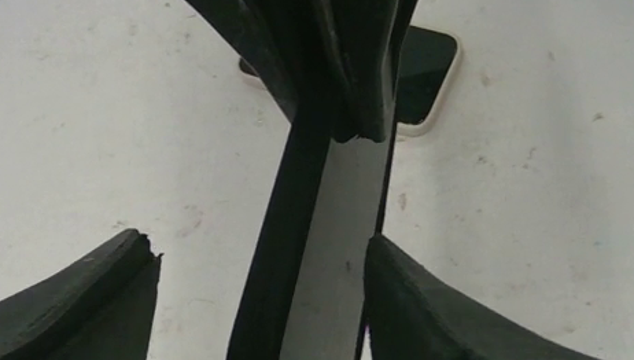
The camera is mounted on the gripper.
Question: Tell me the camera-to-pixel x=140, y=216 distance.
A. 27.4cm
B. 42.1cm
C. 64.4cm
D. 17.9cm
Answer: B

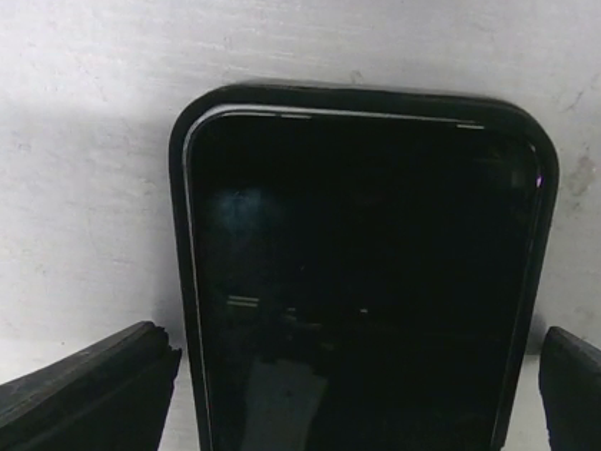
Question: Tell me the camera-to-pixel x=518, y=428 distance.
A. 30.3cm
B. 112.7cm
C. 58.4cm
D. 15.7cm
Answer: D

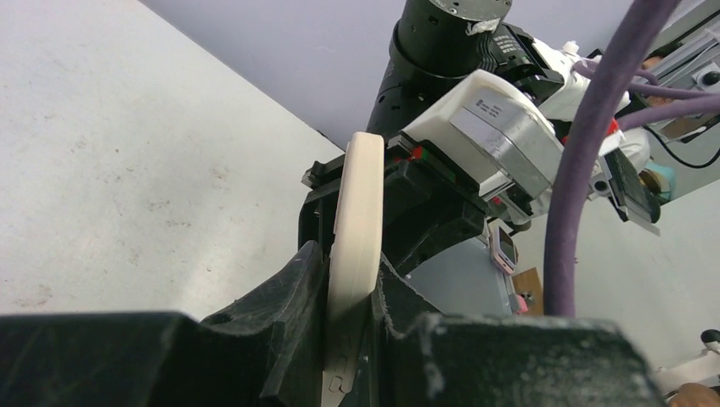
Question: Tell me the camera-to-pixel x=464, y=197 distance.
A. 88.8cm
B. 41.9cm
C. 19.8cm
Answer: C

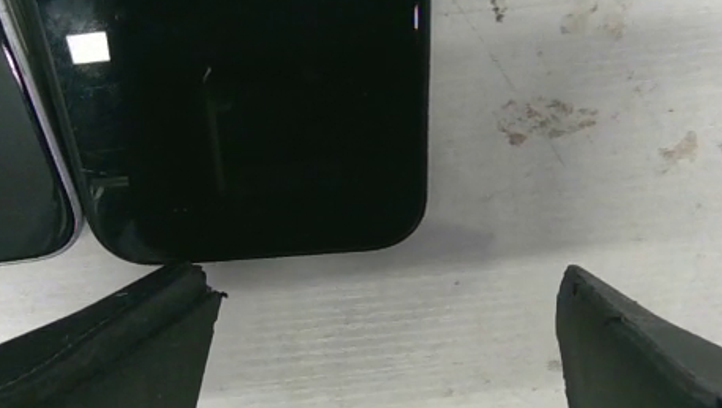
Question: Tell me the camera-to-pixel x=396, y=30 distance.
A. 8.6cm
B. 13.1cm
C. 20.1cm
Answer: B

